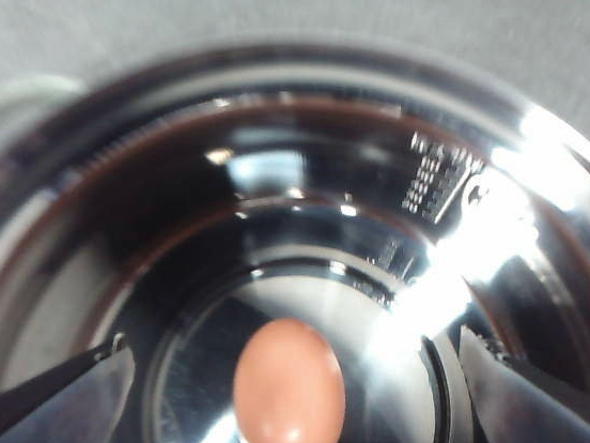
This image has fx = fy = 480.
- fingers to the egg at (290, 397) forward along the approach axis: 2.4 cm
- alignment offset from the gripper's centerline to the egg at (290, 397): 0.4 cm left, 3.5 cm down
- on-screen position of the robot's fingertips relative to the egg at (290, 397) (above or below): above
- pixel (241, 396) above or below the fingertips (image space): below
